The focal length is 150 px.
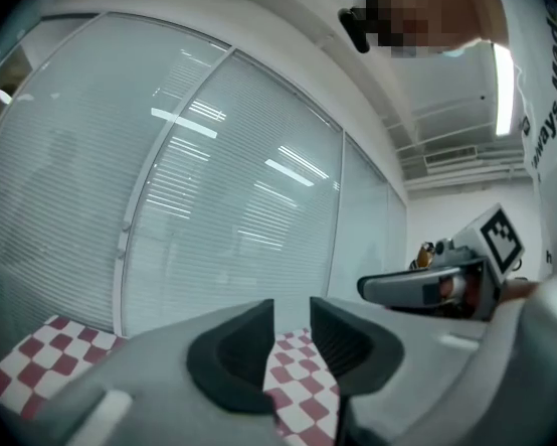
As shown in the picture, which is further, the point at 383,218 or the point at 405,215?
the point at 405,215

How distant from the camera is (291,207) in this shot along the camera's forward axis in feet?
2.734

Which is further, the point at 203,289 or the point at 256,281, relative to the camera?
the point at 256,281

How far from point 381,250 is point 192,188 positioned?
1810 mm

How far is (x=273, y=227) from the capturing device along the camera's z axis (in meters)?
0.769

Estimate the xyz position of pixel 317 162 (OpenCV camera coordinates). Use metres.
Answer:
(0.263, -0.416, 0.981)

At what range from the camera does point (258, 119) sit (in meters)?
0.757

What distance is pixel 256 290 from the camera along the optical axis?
68.9 centimetres

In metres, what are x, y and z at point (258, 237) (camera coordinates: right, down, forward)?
(-0.094, 0.067, 0.720)

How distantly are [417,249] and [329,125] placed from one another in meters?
2.517

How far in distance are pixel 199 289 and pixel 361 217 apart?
1.305 metres

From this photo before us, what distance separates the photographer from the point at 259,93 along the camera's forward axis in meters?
0.768

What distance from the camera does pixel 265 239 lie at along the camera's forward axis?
73.9 centimetres

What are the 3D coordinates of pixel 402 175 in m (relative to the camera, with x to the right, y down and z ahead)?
(2.292, -0.893, 2.255)

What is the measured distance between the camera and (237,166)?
684mm

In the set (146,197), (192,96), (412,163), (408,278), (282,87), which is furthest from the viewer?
(412,163)

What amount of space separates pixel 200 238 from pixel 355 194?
3.982ft

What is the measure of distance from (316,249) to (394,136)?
8.996 feet

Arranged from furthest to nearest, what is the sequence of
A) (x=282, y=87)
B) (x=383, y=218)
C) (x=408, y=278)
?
(x=383, y=218), (x=282, y=87), (x=408, y=278)

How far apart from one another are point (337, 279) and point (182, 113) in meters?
1.328

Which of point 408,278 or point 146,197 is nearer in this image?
point 408,278

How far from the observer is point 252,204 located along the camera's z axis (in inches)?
28.15

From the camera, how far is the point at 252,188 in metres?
0.719
